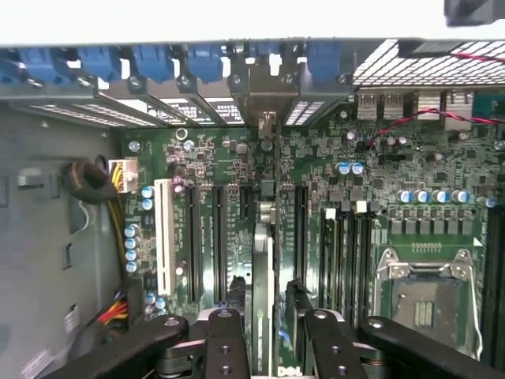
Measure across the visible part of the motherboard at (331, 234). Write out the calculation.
Physical size ~ 27.3 cm
Opposite edges: (127, 256), (487, 219)
Size in the image = sqrt((487 - 127)**2 + (256 - 219)**2) = 362 px
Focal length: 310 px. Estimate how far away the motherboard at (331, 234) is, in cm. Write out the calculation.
Depth = focal length * physical size / size in the image = 310 * 27.3 / 362 = 23.4 cm
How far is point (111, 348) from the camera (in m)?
0.083
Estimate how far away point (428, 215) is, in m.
0.232
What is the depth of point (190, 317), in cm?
24.4
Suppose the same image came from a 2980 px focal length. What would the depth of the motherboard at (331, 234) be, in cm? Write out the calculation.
Depth = focal length * physical size / size in the image = 2980 * 27.3 / 362 = 224.7 cm
